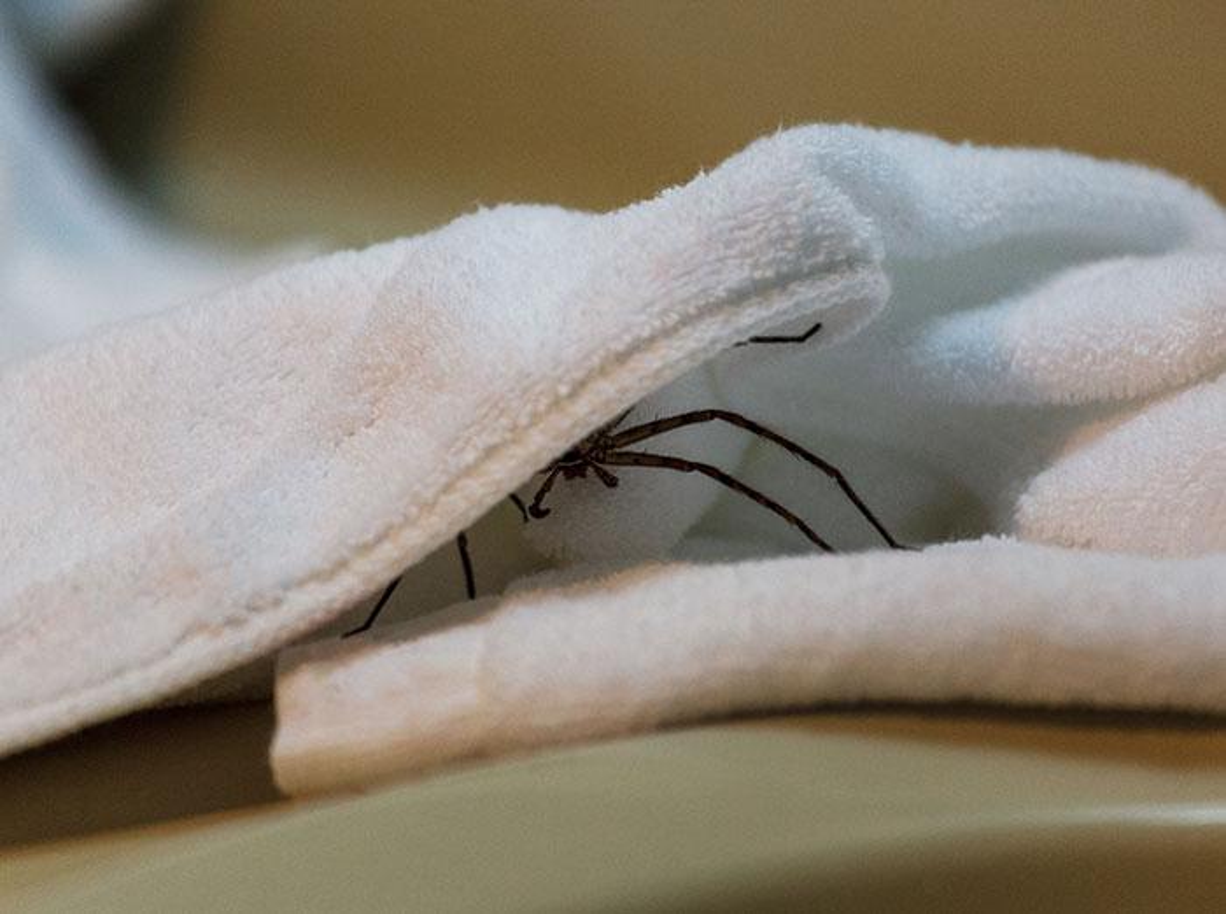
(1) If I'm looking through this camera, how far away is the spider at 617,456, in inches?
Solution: Approximately 11.7 in.
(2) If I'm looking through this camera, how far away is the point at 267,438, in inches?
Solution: Approximately 11.9 in.
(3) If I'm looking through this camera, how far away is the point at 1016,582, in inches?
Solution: Approximately 10.0 in.
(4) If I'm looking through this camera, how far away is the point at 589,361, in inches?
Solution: Approximately 10.7 in.
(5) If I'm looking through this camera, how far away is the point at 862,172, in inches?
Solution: Approximately 11.4 in.
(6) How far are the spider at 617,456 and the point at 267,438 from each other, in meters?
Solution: Straight line: 0.052 m.
